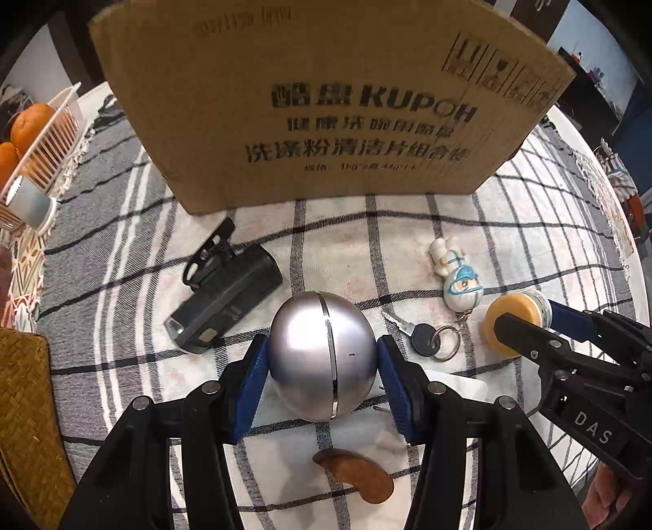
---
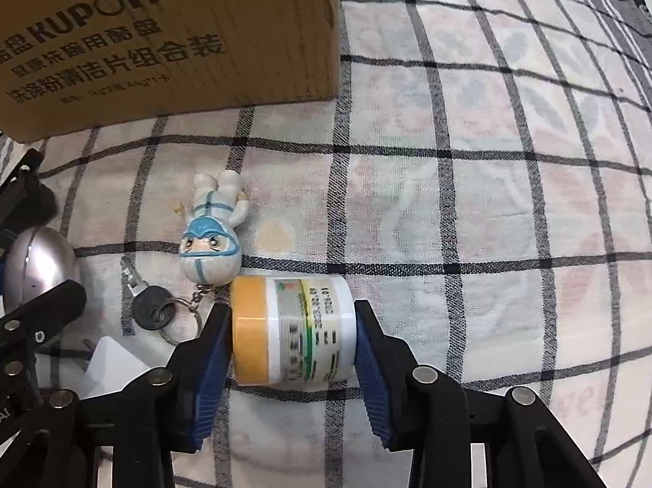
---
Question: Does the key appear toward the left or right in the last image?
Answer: Left.

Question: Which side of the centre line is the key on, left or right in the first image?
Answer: Right.

